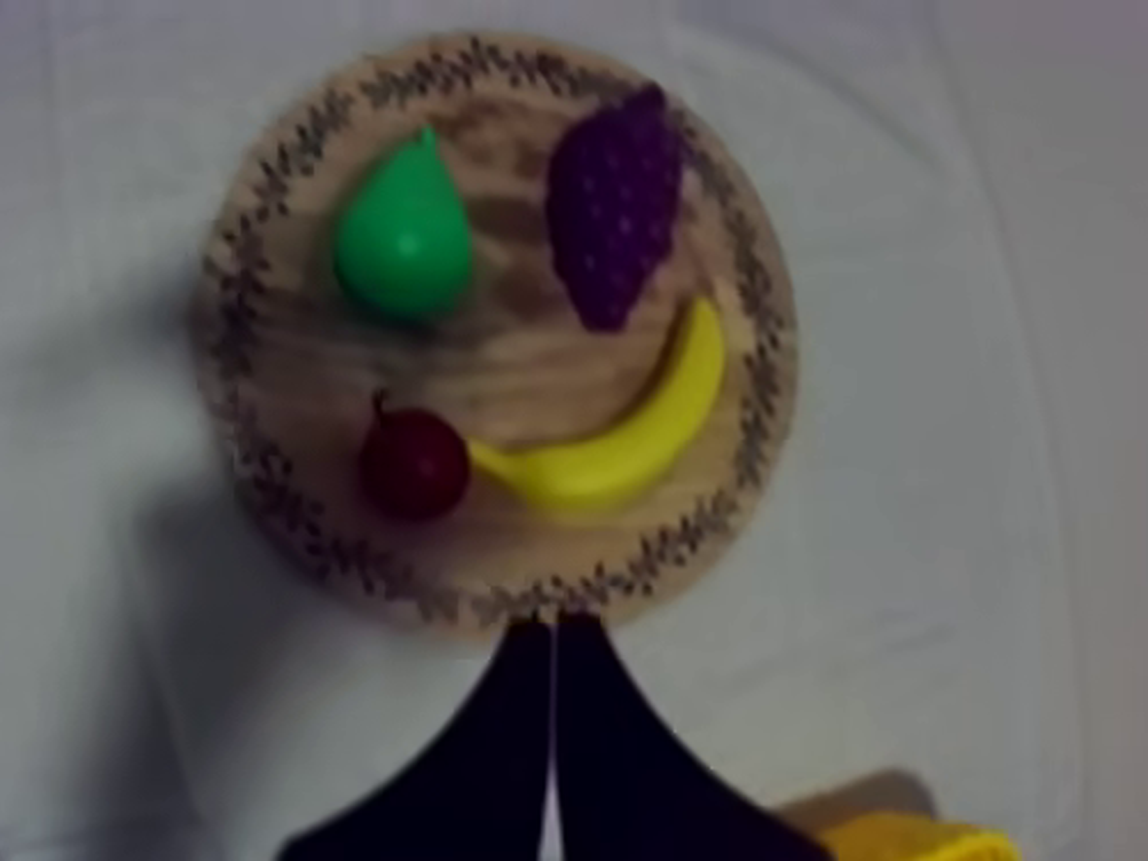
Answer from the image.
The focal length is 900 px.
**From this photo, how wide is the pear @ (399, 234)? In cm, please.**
6.0 centimeters

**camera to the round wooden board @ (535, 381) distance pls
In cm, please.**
43.4 centimeters

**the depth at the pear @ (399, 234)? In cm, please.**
36.7 centimeters

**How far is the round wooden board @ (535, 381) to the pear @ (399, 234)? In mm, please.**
104 millimeters

